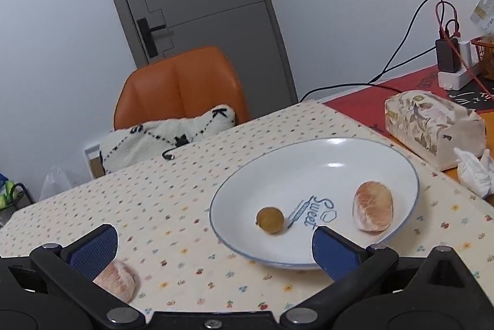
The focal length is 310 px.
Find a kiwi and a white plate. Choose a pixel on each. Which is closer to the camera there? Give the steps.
Kiwi: pixel (269, 219), depth ≈ 28.4 cm
White plate: pixel (321, 170), depth ≈ 34.8 cm
Compare the depths: 28.4 < 34.8
Closer: kiwi
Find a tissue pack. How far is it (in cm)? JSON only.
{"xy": [430, 125], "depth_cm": 27.9}
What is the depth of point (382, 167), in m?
0.293
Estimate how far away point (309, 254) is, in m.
0.251
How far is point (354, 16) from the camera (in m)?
1.028
